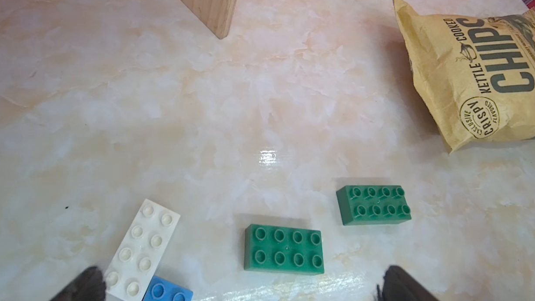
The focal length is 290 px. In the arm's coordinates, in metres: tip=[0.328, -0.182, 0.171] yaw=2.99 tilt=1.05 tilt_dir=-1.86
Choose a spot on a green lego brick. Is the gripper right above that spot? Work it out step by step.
Green lego brick: pixel (284, 248)
Spot straight below the gripper: (198, 299)
Error right in the image ≈ 0.067 m
Error up in the image ≈ 0.033 m
Image right, in the arm's axes = (cos(yaw), sin(yaw)) = (cos(2.99), sin(2.99)) = (-0.989, 0.151)
Image up, in the arm's axes = (-sin(yaw), cos(yaw)) = (-0.151, -0.989)
Move = error right * image right + error up * image up = 0.067 * (-0.989, 0.151) + 0.033 * (-0.151, -0.989) = (-0.071, -0.023) m
Target = tip + move = (0.328, -0.182) + (-0.071, -0.023) = (0.257, -0.205) m
Distance to move = sqrt((-0.071)^2 + (-0.023)^2) = 0.075 m
Lined up (within 0.02 m)? 0.075 >= 0.02, so no
